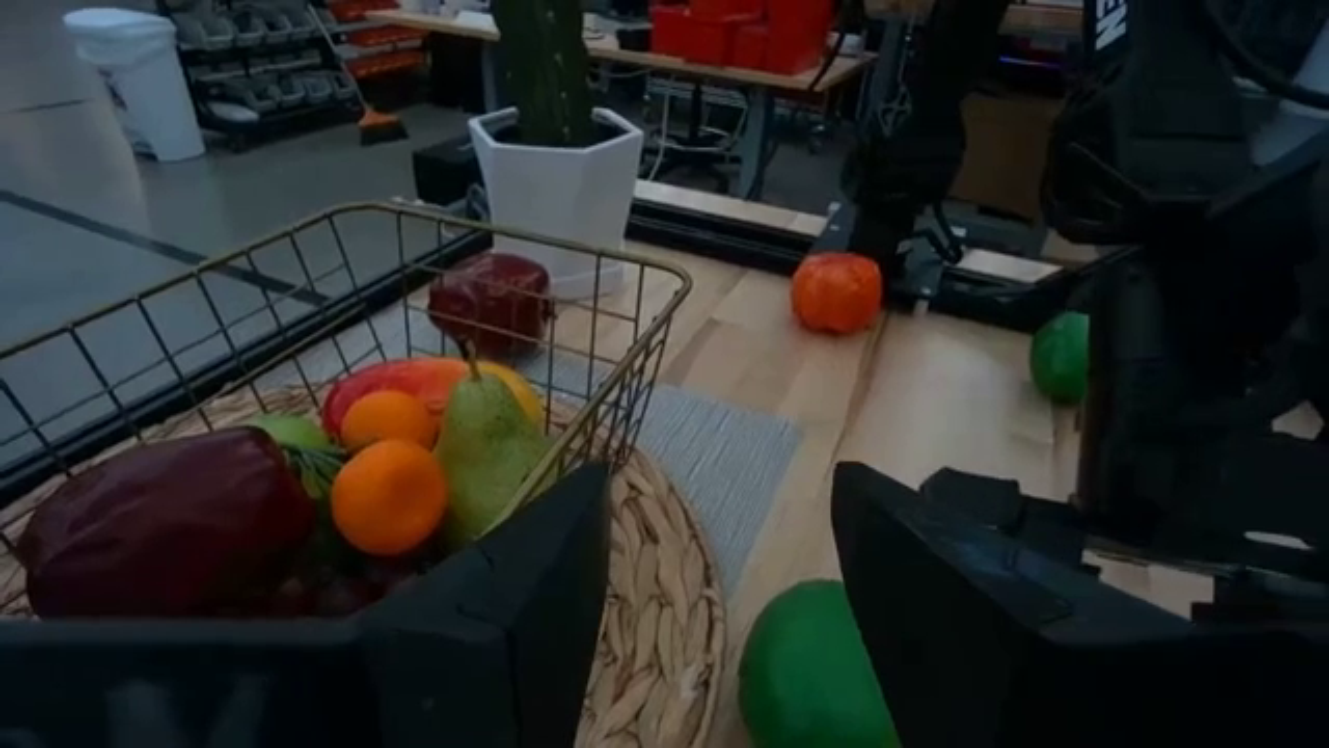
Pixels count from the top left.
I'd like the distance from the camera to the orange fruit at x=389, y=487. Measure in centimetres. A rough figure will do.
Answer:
Around 26 centimetres.
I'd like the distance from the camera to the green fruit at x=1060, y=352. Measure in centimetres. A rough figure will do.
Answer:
Around 50 centimetres.
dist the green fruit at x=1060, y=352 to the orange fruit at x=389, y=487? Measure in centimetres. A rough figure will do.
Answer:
It comes to 47 centimetres.
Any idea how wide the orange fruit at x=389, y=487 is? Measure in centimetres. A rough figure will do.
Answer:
About 4 centimetres across.
